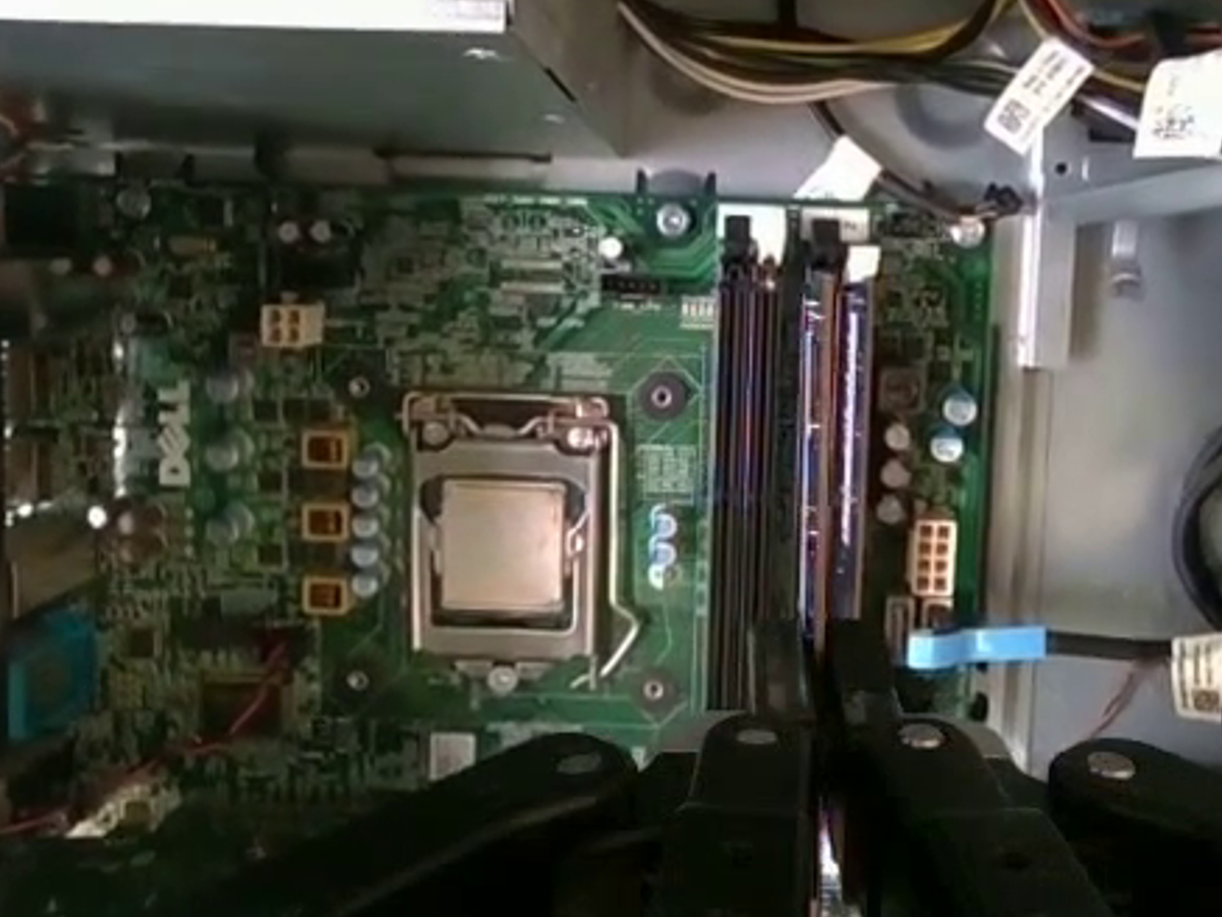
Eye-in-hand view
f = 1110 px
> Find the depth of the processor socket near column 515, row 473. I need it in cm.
27.1
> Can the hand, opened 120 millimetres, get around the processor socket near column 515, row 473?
Yes.
